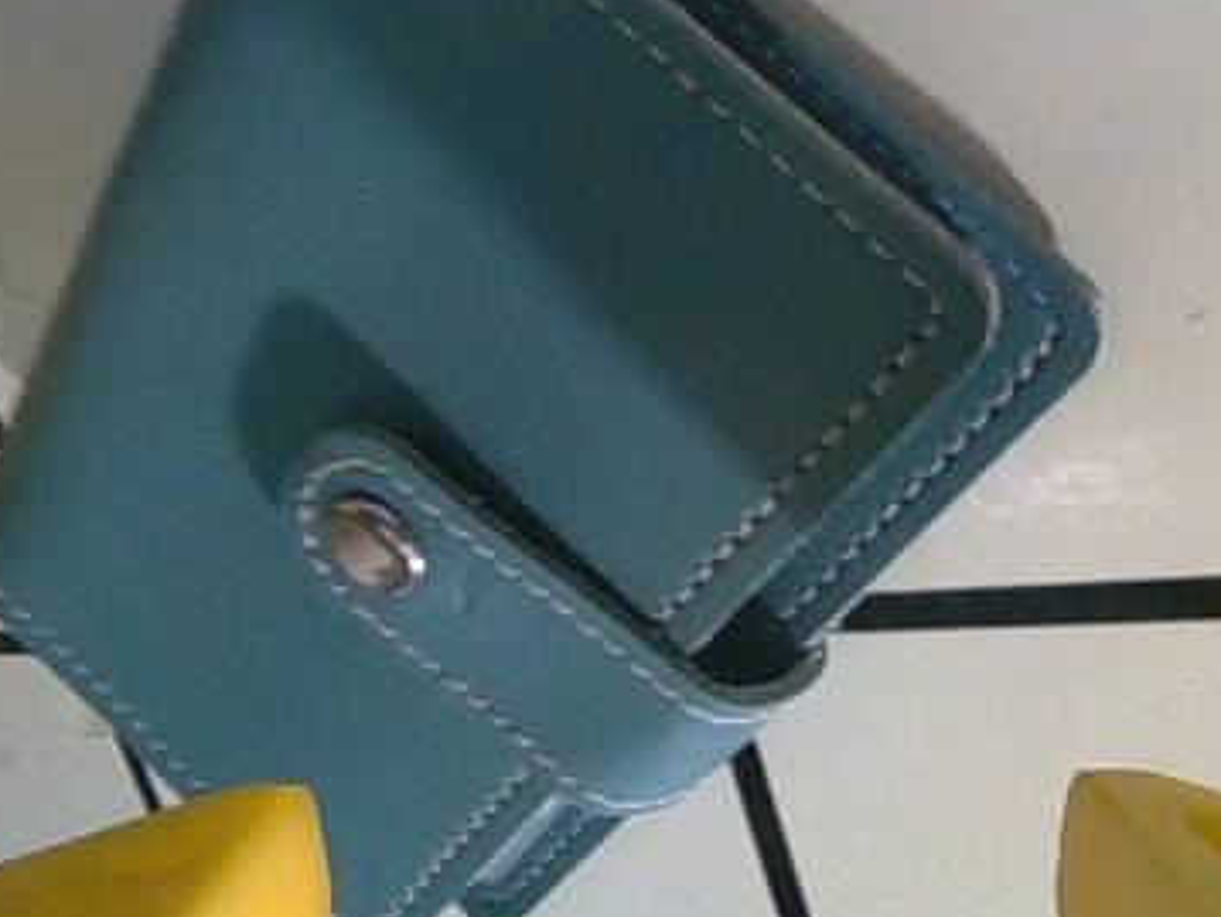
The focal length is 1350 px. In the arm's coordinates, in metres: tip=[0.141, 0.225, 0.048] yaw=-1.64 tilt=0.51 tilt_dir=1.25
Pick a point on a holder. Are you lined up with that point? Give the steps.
Holder: pixel (523, 373)
Going straight down, the gripper lands at: (855, 635)
Offset right in the image ≈ -0.024 m
Offset up in the image ≈ 0.025 m
Image right, in the arm's axes = (cos(yaw), sin(yaw)) = (cos(-1.64), sin(-1.64)) = (-0.069, -0.998)
Image up, in the arm's axes = (-sin(yaw), cos(yaw)) = (0.998, -0.069)
Move = offset right × image right + offset up × image up = -0.024 × (-0.069, -0.998) + 0.025 × (0.998, -0.069) = (0.027, 0.022) m
Goal = tip + move = (0.141, 0.225) + (0.027, 0.022) = (0.168, 0.247) m
Length of the move = √(0.027² + 0.022²) = 0.035 m
Lined up (within 0.02 m)? 0.035 ≥ 0.02, so no
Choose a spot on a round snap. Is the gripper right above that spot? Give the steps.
Round snap: pixel (376, 540)
Going straight down, the gripper lands at: (855, 635)
Offset right in the image ≈ -0.038 m
Offset up in the image ≈ 0.009 m
Image right, in the arm's axes = (cos(yaw), sin(yaw)) = (cos(-1.64), sin(-1.64)) = (-0.069, -0.998)
Image up, in the arm's axes = (-sin(yaw), cos(yaw)) = (0.998, -0.069)
Move = offset right × image right + offset up × image up = -0.038 × (-0.069, -0.998) + 0.009 × (0.998, -0.069) = (0.012, 0.037) m
Goal = tip + move = (0.141, 0.225) + (0.012, 0.037) = (0.153, 0.262) m
Length of the move = √(0.012² + 0.037²) = 0.039 m
Lined up (within 0.02 m)? 0.039 ≥ 0.02, so no
